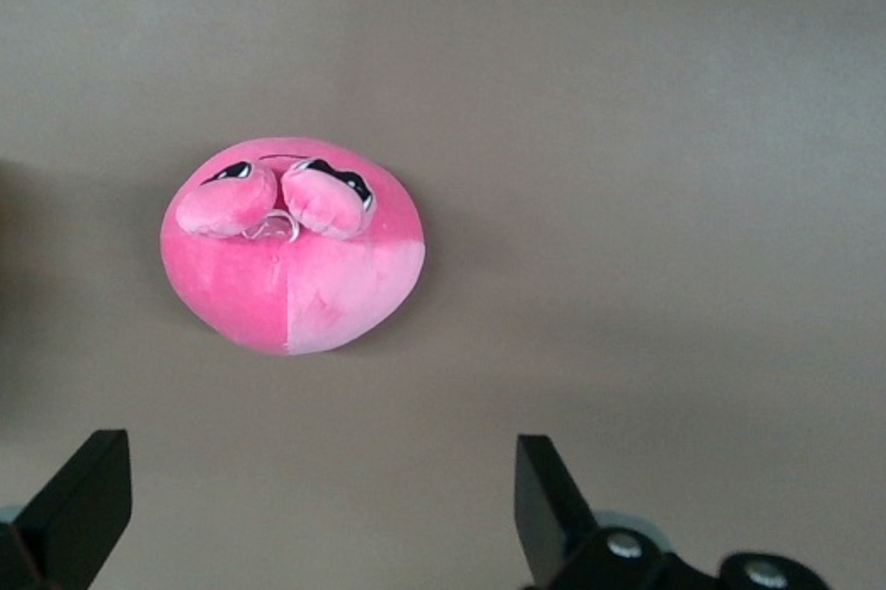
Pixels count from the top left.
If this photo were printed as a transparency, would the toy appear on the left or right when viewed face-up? Left
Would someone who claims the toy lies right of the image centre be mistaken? Yes
